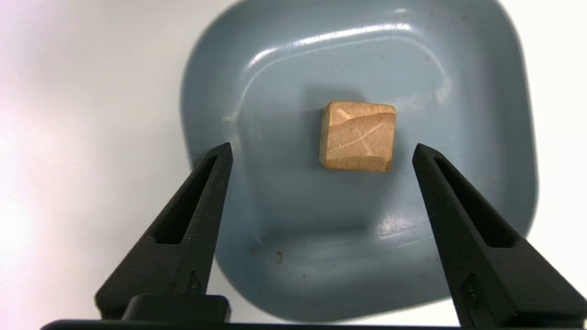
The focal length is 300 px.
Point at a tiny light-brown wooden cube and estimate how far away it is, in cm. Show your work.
Location: (358, 135)
Endpoints: (354, 170), (360, 102)
Size in the image = sqrt((360 - 354)^2 + (170 - 102)^2) = 68 px
True size: about 2.6 cm
Depth = focal length * true size / size in the image = 300 * 2.6 / 68 = 11.5 cm
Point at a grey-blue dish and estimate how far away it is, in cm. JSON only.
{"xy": [481, 91], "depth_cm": 13.4}
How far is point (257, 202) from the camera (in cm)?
14.2
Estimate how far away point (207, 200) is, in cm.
8.9
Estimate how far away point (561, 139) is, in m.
0.149
